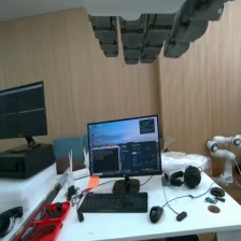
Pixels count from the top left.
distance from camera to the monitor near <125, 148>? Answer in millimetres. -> Approx. 1093 millimetres
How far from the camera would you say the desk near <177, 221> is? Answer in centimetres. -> Approx. 76.9 centimetres
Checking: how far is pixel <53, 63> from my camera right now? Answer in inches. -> Approx. 112.1 inches
